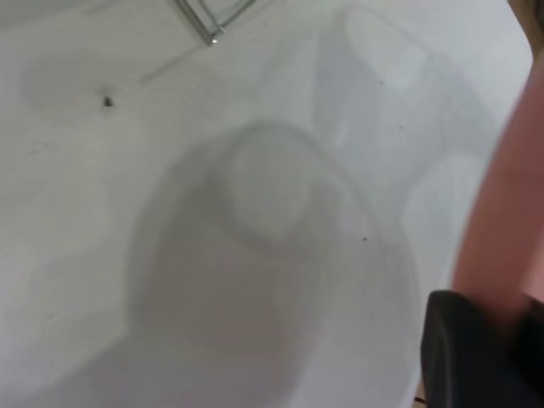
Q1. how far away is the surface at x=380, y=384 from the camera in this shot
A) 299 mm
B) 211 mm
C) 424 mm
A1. A)

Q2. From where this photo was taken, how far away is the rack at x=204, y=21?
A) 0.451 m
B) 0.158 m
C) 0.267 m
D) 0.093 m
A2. C)

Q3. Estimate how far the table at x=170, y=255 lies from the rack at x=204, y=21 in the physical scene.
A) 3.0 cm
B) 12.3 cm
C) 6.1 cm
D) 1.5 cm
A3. B)

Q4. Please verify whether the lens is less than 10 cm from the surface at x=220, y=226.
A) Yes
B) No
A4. B)

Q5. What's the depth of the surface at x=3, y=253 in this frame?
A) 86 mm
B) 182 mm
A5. B)

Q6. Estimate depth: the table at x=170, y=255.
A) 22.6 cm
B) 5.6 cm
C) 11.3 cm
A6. A)

